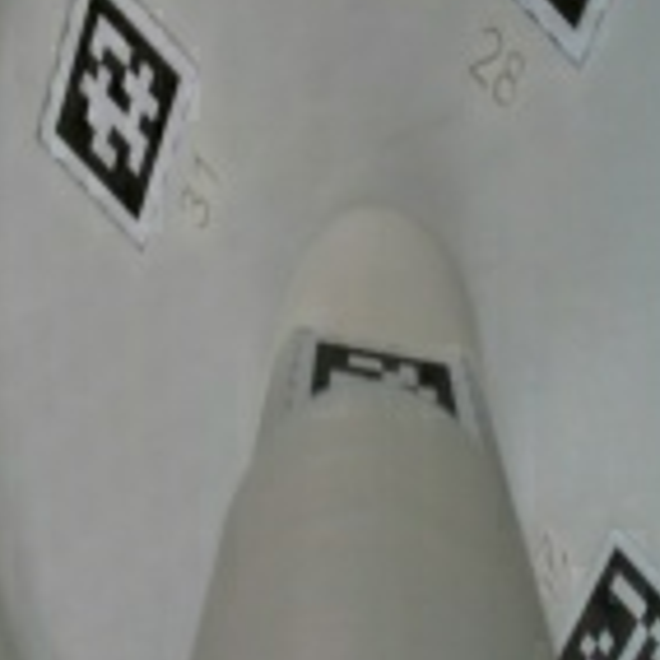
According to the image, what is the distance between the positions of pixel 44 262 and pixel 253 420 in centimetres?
5.0

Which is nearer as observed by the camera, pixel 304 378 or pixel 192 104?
pixel 304 378

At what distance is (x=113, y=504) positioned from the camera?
0.168 metres

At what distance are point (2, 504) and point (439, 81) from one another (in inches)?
4.46

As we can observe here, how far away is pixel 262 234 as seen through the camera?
15.4 cm

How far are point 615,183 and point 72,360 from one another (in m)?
0.116

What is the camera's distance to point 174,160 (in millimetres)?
153

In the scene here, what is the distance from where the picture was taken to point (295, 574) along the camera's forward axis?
0.238 ft

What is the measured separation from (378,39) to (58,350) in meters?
0.081

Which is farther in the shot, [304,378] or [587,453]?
[587,453]

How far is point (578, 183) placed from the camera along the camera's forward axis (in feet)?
0.483

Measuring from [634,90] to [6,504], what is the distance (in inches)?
5.67

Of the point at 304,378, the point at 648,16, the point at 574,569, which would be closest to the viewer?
the point at 304,378

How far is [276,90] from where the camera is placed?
149 millimetres

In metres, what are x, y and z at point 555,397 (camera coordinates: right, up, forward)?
(0.046, -0.008, 0.155)

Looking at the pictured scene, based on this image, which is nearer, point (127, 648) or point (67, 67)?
point (67, 67)

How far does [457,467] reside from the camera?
8.5cm

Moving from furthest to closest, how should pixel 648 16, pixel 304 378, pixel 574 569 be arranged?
pixel 574 569, pixel 648 16, pixel 304 378

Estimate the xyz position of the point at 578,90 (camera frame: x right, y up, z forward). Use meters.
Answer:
(0.047, 0.025, 0.144)

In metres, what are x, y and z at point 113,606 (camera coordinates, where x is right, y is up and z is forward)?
(-0.052, -0.037, 0.172)

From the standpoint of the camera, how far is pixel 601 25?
0.142 meters

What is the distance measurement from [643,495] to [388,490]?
98 mm

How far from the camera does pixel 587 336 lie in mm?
152
